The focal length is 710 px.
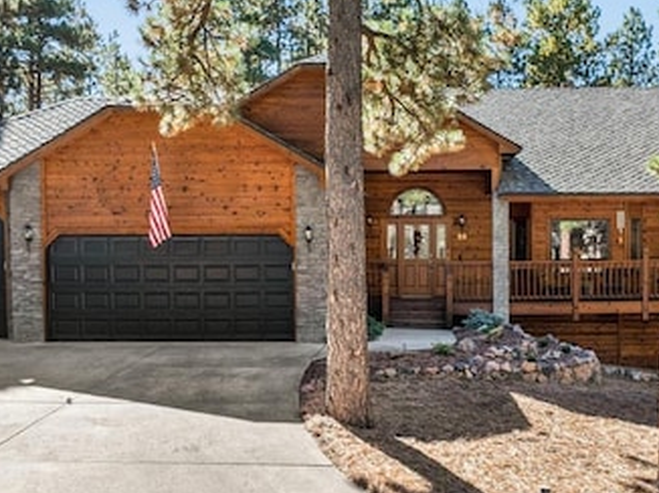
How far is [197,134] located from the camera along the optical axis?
13.2 meters

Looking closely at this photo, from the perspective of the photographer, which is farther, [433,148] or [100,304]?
[100,304]

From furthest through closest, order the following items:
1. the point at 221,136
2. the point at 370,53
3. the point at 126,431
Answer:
1. the point at 221,136
2. the point at 370,53
3. the point at 126,431

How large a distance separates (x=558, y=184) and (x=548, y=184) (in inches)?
9.1

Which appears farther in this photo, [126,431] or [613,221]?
[613,221]

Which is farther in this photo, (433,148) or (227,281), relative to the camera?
(227,281)

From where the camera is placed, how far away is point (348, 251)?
786 centimetres

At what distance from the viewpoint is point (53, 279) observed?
13.8 metres

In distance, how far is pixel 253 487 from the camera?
5.99 metres

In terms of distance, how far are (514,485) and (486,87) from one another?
557cm

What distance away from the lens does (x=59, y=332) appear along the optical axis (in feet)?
45.2

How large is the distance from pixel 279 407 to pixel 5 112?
27761 millimetres

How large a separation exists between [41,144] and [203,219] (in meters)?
3.27

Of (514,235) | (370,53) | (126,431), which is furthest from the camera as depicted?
(514,235)

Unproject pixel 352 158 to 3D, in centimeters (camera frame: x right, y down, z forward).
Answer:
(28, -97, 787)

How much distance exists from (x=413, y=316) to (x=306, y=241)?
318 cm

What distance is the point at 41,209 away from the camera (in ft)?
44.9

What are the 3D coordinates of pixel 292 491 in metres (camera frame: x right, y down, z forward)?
(-0.29, 2.01, 5.91)

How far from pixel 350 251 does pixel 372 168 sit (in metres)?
7.24

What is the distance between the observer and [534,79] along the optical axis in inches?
1229

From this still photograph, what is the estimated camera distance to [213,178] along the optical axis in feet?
43.6

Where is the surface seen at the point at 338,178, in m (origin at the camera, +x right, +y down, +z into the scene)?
(0.12, -0.75, 7.88)

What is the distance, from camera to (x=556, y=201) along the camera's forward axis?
15.0m
